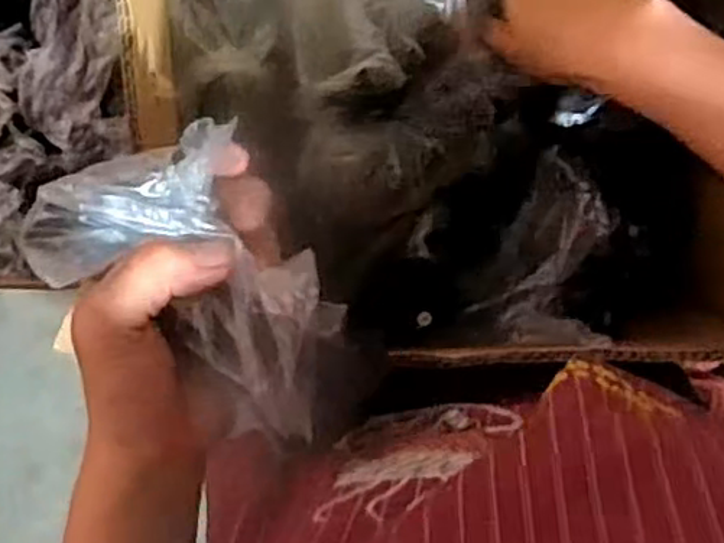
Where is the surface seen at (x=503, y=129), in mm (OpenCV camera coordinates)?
(99, -99, 623)

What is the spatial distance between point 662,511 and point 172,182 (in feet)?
0.69

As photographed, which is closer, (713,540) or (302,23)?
(713,540)

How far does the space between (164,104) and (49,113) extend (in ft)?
1.49

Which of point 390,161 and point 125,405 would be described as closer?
point 125,405

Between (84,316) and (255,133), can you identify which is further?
(255,133)

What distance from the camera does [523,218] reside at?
24.63 inches

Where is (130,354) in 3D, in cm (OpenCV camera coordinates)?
(-9.0, 3.2, 35.1)

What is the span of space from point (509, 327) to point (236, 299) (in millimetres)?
285

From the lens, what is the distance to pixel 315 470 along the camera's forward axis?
0.38 m

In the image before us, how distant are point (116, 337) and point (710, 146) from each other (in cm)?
30.1

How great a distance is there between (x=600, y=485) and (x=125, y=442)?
0.630 feet

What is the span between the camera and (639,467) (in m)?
0.29

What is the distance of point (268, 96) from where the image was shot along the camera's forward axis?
0.56 meters

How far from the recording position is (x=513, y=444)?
1.010 ft

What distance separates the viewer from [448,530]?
29.1 centimetres

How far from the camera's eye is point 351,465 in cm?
37.5

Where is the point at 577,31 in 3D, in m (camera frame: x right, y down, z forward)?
(0.119, -0.133, 0.494)

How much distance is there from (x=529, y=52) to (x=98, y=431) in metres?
0.32

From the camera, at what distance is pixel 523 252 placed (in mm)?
625

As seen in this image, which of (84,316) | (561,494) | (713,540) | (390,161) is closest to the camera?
(713,540)

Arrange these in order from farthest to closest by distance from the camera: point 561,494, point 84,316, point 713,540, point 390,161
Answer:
1. point 390,161
2. point 84,316
3. point 561,494
4. point 713,540

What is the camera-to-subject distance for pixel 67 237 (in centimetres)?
34.7
